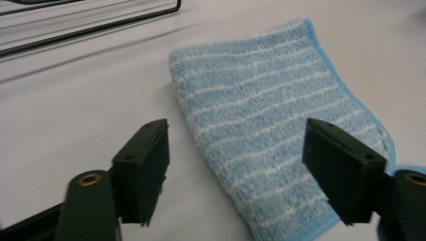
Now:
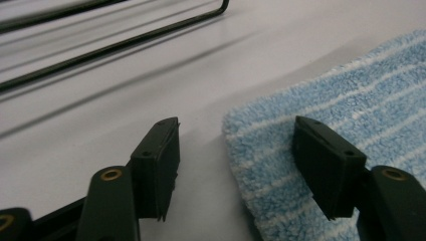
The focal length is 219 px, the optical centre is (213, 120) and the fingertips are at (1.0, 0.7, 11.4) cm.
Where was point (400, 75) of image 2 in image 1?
[287, 46]
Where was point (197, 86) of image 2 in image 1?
[156, 53]
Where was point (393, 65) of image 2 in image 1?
[282, 39]
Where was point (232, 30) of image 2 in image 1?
[184, 21]
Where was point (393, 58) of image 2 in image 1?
[282, 35]
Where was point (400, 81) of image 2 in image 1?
[287, 49]
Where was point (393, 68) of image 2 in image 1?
[283, 41]
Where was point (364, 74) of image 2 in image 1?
[262, 42]
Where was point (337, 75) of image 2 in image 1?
[244, 40]
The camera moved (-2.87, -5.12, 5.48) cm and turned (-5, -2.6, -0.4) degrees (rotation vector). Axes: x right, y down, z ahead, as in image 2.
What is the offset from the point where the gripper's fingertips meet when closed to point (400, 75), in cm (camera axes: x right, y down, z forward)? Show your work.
In image 1: (287, 46)
Lens distortion: small
Corrected for the turn = (287, 46) rotated by (5, 2.6, 0.4) degrees = (302, 23)
Shift in x = 302 - 400 = -98 px
Pixels from centre = 302 - 213 = 89 px
Depth = (focal length · move right - pixels from centre · move ahead) / shift = (219 · (-2.87) - 89 · 5.48) / (-98) = (-628.53 - 487.72) / (-98) = -1116.25 / (-98) = 11.4 cm
Right of the camera ≈ 9.9 cm
Down from the camera ≈ -2.4 cm
Offset = (right, down, depth) - fingertips = (9.9, -2.4, 11.4) - (1.0, 0.7, 11.4) = (8.9, -3.1, 0.0) cm
Is that point where the fingertips would close? no
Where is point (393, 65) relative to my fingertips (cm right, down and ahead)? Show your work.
In image 1: (282, 39)
Lens distortion: small
Corrected for the turn = (282, 39) rotated by (5, 2.6, 0.4) degrees = (297, 16)
Shift in x = 297 - 393 = -96 px
Pixels from centre = 297 - 213 = 84 px
Depth = (focal length · move right - pixels from centre · move ahead) / shift = (219 · (-2.87) - 84 · 5.48) / (-96) = (-628.53 - 460.32) / (-96) = -1088.85 / (-96) = 11.3 cm
Right of the camera = (x - centre x) · depth / focal length = (393 - 213) · 11.3 / 219 = 9.3 cm
Down from the camera = (y - centre y) · depth / focal length = (65 - 120) · 11.3 / 219 = -2.8 cm
Offset = (right, down, depth) - fingertips = (9.3, -2.8, 11.3) - (1.0, 0.7, 11.4) = (8.3, -3.5, -0.1) cm
Is that point where the fingertips would close? no
